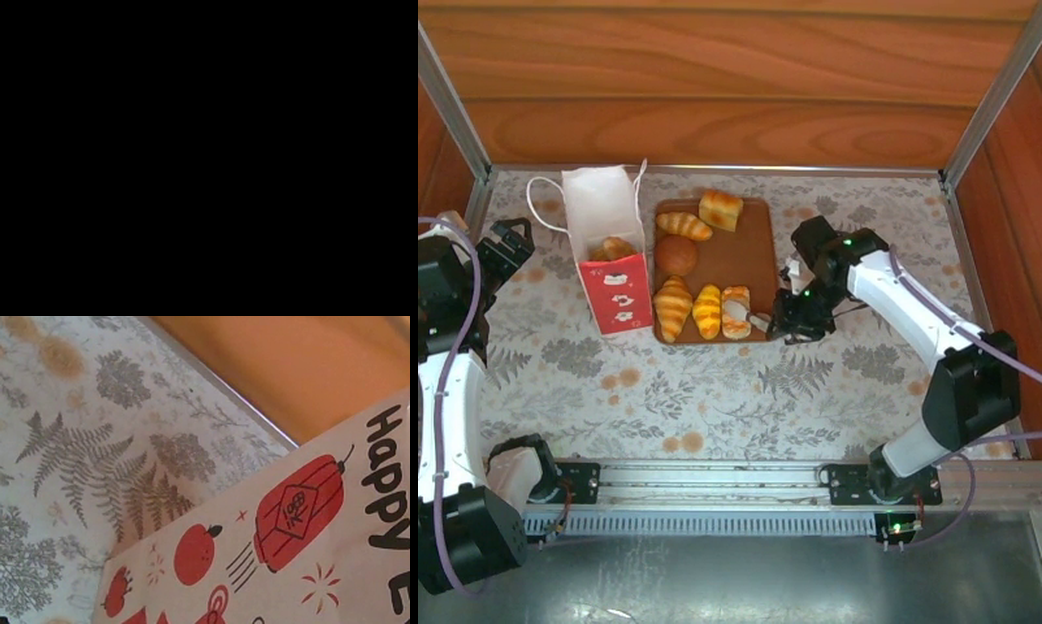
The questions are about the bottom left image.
Which is at less depth: the spot at [378, 496] or the spot at [240, 362]? Answer in a sentence.
For the spot at [378, 496] versus the spot at [240, 362], closer to the camera is the spot at [378, 496].
Are the camera and the spot at [82, 623] separated by more than 80 centimetres?
no
What's farther from the viewpoint: the spot at [82, 409] or the spot at [156, 563]? Answer in a sentence.
Depth comparison of the spot at [82, 409] and the spot at [156, 563]: the farther is the spot at [82, 409].
Report the depth value at the spot at [37, 336]. Answer in cm. Answer in a sentence.
The spot at [37, 336] has a depth from the camera of 44.0 centimetres.
From the camera, how far is the spot at [46, 365] (cm)? Answer in a sentence.
The spot at [46, 365] has a depth from the camera of 43.2 centimetres.
What is the direct line distance between the spot at [46, 365] and the spot at [240, 362] (cm)? Answer in a sentence.
The distance separating the spot at [46, 365] and the spot at [240, 362] is roughly 23.7 centimetres.
